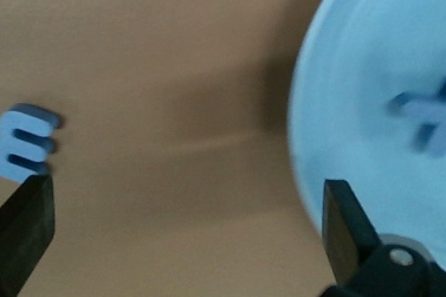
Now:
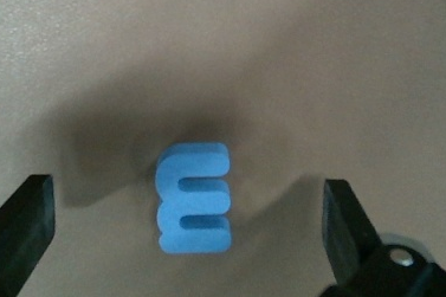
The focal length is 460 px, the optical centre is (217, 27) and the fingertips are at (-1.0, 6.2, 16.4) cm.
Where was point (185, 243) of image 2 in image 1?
[5, 171]
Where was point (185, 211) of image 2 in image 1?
[12, 150]
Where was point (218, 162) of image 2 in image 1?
[43, 127]
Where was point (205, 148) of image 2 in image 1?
[38, 114]
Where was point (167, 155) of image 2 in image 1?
[12, 110]
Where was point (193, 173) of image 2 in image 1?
[24, 128]
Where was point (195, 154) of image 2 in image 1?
[30, 116]
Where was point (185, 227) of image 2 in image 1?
[9, 161]
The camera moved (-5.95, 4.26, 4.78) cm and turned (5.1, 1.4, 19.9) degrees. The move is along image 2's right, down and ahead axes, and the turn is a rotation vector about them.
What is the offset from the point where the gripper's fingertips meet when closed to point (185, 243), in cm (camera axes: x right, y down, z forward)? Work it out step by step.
Same point in image 1: (5, 171)
Lens distortion: small
Corrected for the turn = (5, 171) rotated by (-5.1, -1.4, -19.9) degrees = (55, 288)
Shift in x = 55 - 185 = -130 px
Pixels from centre = 55 - 217 = -162 px
Depth = (focal length · move right - pixels from centre · move ahead) / shift = (460 · (-5.95) - (-162) · 4.78) / (-130) = (-2737 - (-774.36)) / (-130) = -1962.64 / (-130) = 15.1 cm
Right of the camera = (x - centre x) · depth / focal length = (185 - 217) · 15.1 / 460 = -1.1 cm
Down from the camera = (y - centre y) · depth / focal length = (243 - 27) · 15.1 / 460 = 7.1 cm
From the fingertips = (right, down, depth) - fingertips = (-1.1, 7.1, 15.1) - (-1.0, 6.2, 16.4) = (-0.1, 0.9, -1.3) cm
Is that point where the fingertips would close? yes
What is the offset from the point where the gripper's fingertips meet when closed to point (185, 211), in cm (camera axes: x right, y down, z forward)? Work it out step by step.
Same point in image 1: (12, 150)
Lens distortion: small
Corrected for the turn = (12, 150) rotated by (-5.1, -1.4, -19.9) degrees = (55, 264)
Shift in x = 55 - 185 = -130 px
Pixels from centre = 55 - 217 = -162 px
Depth = (focal length · move right - pixels from centre · move ahead) / shift = (460 · (-5.95) - (-162) · 4.78) / (-130) = (-2737 - (-774.36)) / (-130) = -1962.64 / (-130) = 15.1 cm
Right of the camera = (x - centre x) · depth / focal length = (185 - 217) · 15.1 / 460 = -1.1 cm
Down from the camera = (y - centre y) · depth / focal length = (211 - 27) · 15.1 / 460 = 6.0 cm
From the fingertips = (right, down, depth) - fingertips = (-1.1, 6.0, 15.1) - (-1.0, 6.2, 16.4) = (-0.1, -0.2, -1.3) cm
Is that point where the fingertips would close? yes
